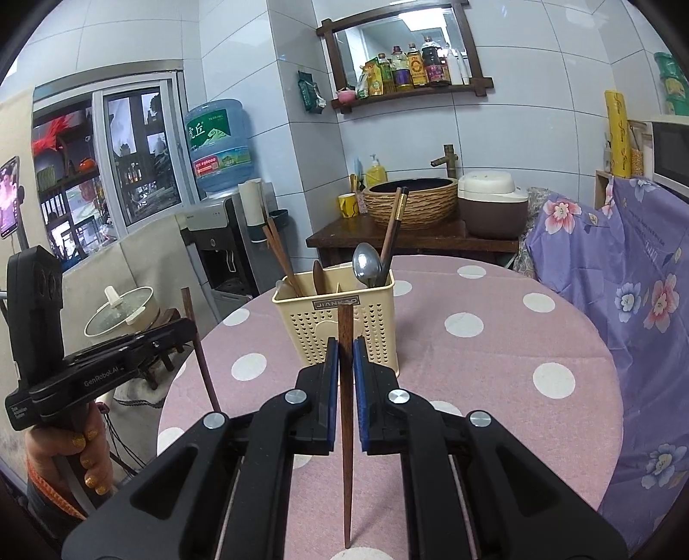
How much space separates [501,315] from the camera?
41.6 cm

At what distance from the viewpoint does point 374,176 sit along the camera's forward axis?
3.921 feet

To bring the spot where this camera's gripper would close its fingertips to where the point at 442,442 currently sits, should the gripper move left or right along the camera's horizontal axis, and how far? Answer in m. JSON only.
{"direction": "right", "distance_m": 0.025}

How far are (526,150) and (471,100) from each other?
1.076ft

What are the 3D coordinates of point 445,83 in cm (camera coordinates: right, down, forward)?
(41.0, -79.3, 80.6)

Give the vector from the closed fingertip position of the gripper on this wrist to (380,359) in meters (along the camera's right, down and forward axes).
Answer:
(0.045, 0.071, 0.208)

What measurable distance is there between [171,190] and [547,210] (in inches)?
59.57

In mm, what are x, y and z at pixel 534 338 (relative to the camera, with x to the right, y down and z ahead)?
(309, 99, 343)

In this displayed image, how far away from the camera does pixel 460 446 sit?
0.061 m

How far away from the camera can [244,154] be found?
0.947 metres

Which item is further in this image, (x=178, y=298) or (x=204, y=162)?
(x=178, y=298)

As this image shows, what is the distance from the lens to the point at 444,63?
0.765m

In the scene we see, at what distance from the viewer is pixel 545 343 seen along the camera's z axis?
1.069ft

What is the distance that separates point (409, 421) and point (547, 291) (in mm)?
548

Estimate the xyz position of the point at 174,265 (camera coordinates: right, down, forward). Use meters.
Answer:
(-0.763, -0.057, 1.003)

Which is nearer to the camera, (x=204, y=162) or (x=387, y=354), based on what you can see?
(x=387, y=354)

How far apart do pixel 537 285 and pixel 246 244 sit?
3.171ft

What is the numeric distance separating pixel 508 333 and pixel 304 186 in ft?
3.000

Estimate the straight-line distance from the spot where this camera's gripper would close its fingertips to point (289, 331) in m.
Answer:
0.206

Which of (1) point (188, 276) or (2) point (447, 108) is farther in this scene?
(1) point (188, 276)

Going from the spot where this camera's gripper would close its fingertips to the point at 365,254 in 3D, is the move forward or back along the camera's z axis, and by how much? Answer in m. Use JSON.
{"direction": "forward", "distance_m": 0.209}

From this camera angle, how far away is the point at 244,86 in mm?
883

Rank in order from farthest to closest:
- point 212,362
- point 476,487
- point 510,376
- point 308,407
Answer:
point 212,362, point 510,376, point 308,407, point 476,487

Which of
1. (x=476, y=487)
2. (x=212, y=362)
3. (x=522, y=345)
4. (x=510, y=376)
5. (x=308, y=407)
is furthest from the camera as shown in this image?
(x=212, y=362)

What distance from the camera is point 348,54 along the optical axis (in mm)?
989

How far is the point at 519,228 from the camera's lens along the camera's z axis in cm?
66.8

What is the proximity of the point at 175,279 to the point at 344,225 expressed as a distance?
31.63 inches
